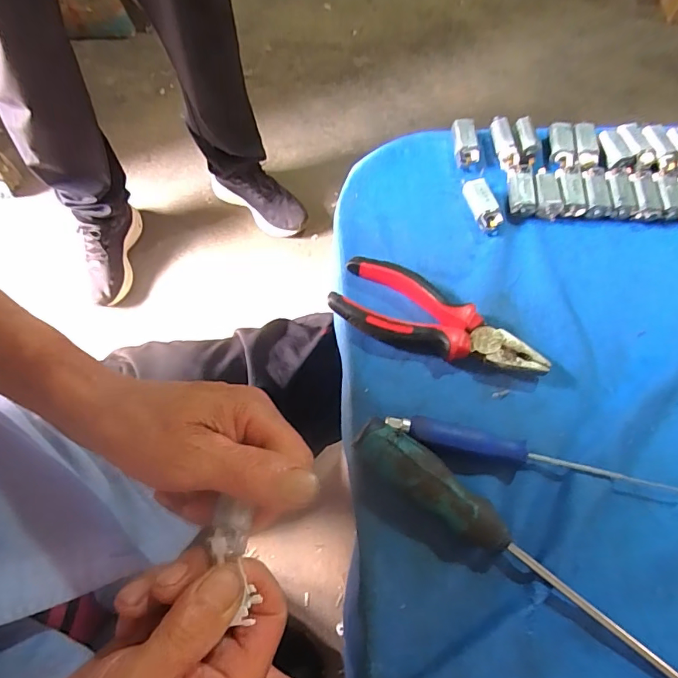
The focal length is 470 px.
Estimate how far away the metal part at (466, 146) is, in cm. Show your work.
Edge pixels: (462, 118), (468, 168)
True size across the line of sight ~ 4.4 cm
Size in the image = sqrt((468 - 462)**2 + (168 - 118)**2) = 50 px
Distance = focal length * true size / size in the image = 470 * 4.4 / 50 = 41.4 cm
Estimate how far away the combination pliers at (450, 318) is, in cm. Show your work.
Edge pixels: (350, 272), (549, 362)
True size across the line of sight ~ 15.5 cm
Size in the image = sqrt((549 - 350)**2 + (362 - 272)**2) = 218 px
Distance = focal length * true size / size in the image = 470 * 15.5 / 218 = 33.4 cm
